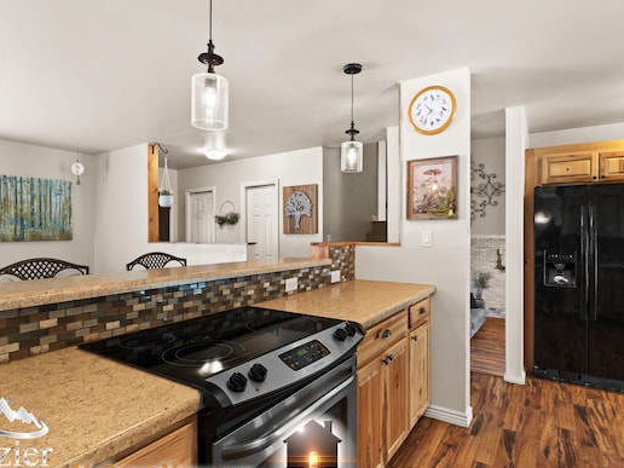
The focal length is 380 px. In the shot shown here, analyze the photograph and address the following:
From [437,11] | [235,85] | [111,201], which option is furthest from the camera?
[111,201]

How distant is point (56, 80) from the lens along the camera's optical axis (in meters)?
2.82

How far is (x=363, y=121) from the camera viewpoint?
3.84 m

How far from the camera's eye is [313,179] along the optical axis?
519cm

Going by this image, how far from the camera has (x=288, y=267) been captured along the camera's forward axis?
2013mm

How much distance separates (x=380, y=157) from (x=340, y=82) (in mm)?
2332

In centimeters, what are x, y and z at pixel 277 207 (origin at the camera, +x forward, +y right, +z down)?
(560, -51, -39)

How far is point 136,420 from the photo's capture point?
2.51 feet

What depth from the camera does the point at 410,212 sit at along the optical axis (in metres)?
2.66

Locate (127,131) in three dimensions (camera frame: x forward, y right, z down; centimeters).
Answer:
(427, -209, -116)

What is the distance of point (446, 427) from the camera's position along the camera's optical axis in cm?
243

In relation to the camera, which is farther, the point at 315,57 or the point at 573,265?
the point at 573,265

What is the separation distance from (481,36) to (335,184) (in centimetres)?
330

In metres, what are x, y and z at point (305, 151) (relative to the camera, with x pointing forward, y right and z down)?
(5.28, -0.09, -1.15)

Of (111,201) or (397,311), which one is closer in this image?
(397,311)

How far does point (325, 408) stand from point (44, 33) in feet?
8.20

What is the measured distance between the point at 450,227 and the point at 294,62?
1.51 meters

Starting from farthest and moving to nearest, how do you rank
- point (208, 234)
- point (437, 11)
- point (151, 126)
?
point (208, 234) → point (151, 126) → point (437, 11)

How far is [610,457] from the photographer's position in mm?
2085

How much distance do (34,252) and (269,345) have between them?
5100mm

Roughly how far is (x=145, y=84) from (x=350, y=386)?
2.68 m

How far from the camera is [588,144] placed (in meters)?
3.23

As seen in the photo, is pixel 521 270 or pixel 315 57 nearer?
pixel 315 57
